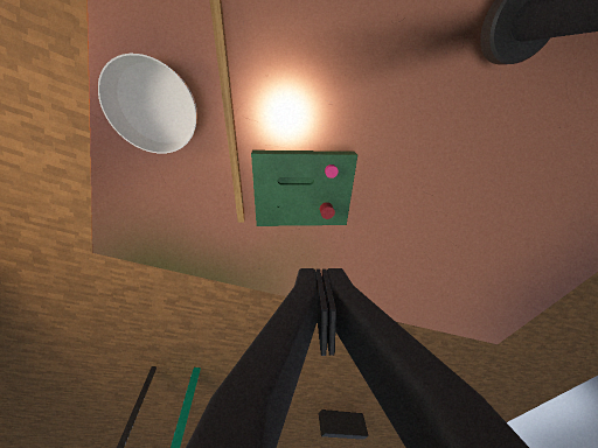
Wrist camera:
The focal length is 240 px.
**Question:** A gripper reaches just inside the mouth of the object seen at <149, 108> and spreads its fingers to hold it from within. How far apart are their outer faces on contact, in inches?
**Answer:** 4.4

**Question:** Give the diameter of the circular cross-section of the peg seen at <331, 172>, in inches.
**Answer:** 0.8

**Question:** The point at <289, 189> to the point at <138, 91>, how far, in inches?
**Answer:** 9.6

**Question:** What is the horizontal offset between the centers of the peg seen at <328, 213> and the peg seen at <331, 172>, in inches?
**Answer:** 2.7

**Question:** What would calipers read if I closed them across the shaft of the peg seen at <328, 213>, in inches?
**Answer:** 0.9

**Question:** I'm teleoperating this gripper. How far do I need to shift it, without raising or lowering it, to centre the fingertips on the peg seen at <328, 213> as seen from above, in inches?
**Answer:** 4.8

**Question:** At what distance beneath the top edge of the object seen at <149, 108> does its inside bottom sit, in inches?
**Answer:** 1.0

